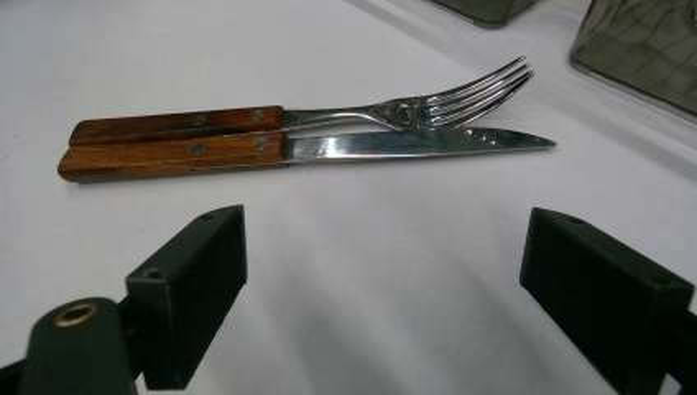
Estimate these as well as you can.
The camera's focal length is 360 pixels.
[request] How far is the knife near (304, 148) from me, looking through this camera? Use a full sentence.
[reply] In this image, the depth of the knife near (304, 148) is roughly 147 mm.
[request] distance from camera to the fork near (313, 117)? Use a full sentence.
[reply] Along the camera's viewing axis, the fork near (313, 117) is 155 mm out.
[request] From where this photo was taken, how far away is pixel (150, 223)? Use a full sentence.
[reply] Relative to the camera, pixel (150, 223) sits at a depth of 140 mm.
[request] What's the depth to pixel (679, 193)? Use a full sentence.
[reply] From the viewpoint of this photo, pixel (679, 193) is 123 mm away.
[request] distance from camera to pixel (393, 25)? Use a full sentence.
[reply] The estimated depth of pixel (393, 25) from the camera is 198 mm.
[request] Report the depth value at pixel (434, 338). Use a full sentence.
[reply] Pixel (434, 338) appears at a camera distance of 104 mm.
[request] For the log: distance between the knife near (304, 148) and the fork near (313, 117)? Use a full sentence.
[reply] The vector from the knife near (304, 148) to the fork near (313, 117) has a length of 17 mm.
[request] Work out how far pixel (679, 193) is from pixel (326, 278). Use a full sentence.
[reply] The segment joining pixel (679, 193) and pixel (326, 278) has a length of 126 mm.
